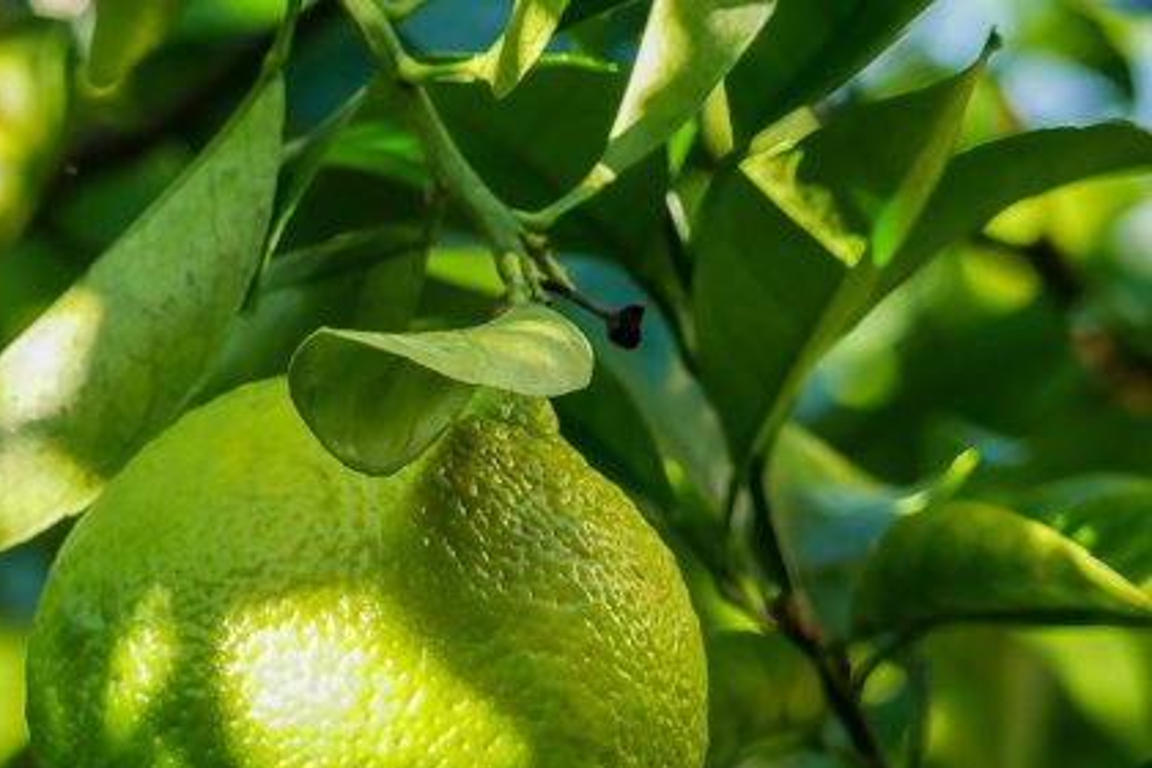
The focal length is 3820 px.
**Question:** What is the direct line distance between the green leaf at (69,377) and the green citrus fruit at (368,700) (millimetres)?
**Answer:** 50

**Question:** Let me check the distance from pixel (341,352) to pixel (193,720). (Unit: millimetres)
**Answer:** 51

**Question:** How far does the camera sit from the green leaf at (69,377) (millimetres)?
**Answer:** 412

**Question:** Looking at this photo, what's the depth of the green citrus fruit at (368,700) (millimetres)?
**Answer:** 395

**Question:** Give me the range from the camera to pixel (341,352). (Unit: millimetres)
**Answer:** 372

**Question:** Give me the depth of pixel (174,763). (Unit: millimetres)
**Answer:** 404

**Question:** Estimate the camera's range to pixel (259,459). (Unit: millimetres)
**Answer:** 409

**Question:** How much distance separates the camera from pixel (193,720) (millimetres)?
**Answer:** 404

